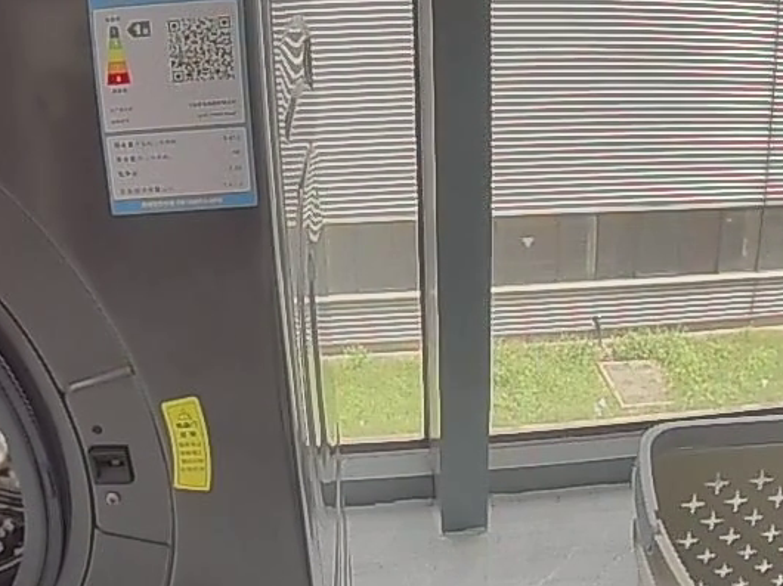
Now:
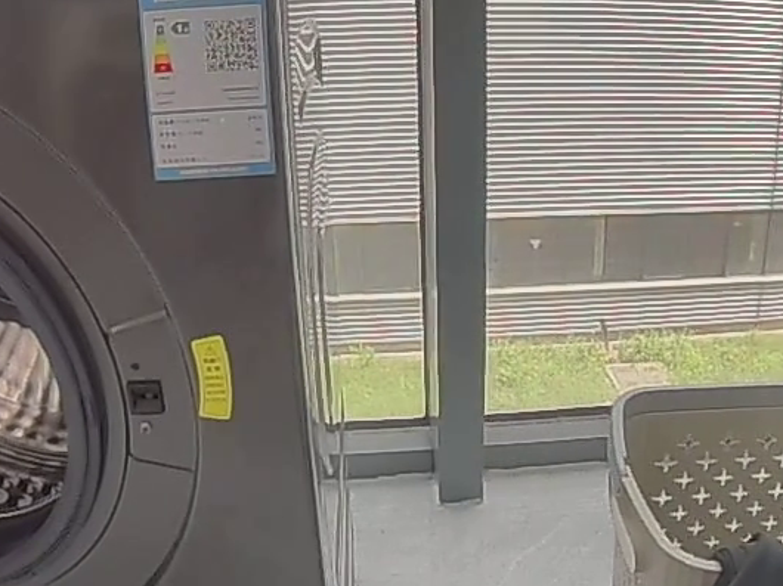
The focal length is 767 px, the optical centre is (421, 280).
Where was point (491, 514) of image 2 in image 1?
[496, 543]
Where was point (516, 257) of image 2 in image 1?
[509, 257]
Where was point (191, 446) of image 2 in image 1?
[165, 518]
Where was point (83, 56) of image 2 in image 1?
[23, 66]
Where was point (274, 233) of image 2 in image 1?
[254, 267]
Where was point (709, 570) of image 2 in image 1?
out of view
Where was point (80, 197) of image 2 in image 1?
[25, 234]
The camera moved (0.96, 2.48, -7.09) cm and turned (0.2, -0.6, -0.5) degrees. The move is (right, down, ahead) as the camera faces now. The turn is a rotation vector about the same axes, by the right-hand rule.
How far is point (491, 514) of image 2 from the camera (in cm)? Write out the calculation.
Same point in image 1: (496, 543)
Lens distortion: too large to triangulate
Depth by eye ≈ 109.0 cm
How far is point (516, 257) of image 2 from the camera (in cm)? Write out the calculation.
Same point in image 1: (509, 257)
Lens distortion: small
With the camera's turn undone = (509, 257) rotated by (-0.2, 0.6, 0.5) degrees = (517, 260)
Parallax in y = 260 − 257 = 3 px, too small to triangulate
Depth by eye ≈ 115.1 cm
